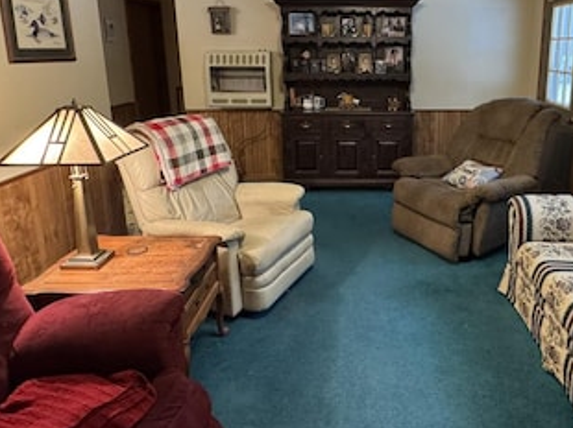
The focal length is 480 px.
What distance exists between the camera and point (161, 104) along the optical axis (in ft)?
21.4

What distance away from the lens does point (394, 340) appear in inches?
94.9

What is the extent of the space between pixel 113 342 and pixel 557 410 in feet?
5.40

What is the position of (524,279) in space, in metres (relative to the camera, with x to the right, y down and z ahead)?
(1.23, 0.33, 2.34)

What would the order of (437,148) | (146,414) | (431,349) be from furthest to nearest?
(437,148), (431,349), (146,414)

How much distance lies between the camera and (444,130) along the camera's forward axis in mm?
4773

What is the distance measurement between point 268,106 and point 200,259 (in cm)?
290

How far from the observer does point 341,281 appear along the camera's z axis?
3019 mm

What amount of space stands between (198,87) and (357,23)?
171cm

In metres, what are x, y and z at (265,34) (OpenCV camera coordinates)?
(-0.17, -1.80, 4.69)

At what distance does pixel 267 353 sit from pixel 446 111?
3.35 m

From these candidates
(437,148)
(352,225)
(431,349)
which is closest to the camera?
(431,349)

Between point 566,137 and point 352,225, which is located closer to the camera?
point 566,137

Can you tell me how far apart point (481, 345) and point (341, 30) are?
3300 mm

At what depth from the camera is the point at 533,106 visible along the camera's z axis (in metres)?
3.22

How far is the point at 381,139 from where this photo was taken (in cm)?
453

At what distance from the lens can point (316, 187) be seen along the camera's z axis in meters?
4.81

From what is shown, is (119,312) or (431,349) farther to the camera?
(431,349)

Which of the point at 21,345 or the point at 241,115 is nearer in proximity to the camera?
the point at 21,345

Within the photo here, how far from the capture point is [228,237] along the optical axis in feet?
8.12

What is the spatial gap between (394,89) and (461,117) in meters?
0.76

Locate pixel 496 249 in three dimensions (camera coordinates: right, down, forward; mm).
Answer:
(1498, 250, 3229)

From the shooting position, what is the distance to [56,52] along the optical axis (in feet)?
8.92
